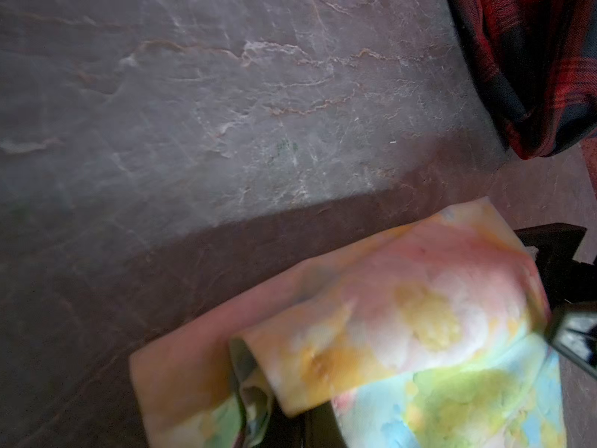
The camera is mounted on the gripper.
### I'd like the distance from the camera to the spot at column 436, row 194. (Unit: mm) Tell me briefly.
About 181 mm from the camera.

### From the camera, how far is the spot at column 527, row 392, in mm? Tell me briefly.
Looks like 104 mm.

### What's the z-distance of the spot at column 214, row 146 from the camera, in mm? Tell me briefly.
The spot at column 214, row 146 sits about 104 mm away.

